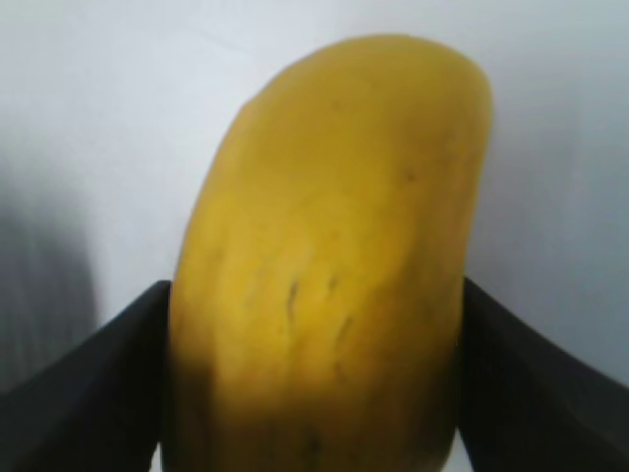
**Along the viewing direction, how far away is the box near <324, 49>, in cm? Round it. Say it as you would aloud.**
No box in view

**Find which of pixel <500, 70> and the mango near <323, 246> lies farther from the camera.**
Pixel <500, 70>

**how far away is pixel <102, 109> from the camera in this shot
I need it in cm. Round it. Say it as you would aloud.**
Thirteen centimetres

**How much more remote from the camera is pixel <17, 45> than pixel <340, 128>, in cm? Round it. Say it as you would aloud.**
Four centimetres

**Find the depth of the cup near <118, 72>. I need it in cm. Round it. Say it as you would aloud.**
Not in the image

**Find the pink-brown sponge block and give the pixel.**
Not found

